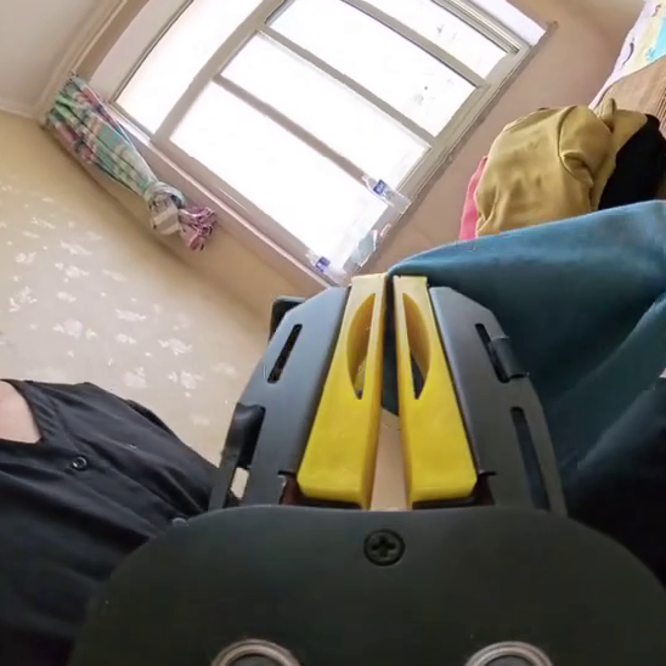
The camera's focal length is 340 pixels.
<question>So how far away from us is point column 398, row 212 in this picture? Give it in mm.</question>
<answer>1416 millimeters</answer>
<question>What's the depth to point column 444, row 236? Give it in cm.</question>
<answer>135.1 centimeters</answer>
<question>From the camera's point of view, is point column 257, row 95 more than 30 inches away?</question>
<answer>Yep</answer>
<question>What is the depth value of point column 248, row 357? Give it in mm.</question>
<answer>1264 millimeters</answer>
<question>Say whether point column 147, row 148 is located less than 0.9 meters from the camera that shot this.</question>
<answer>Nope</answer>
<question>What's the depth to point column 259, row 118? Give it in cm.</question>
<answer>151.4 centimeters</answer>
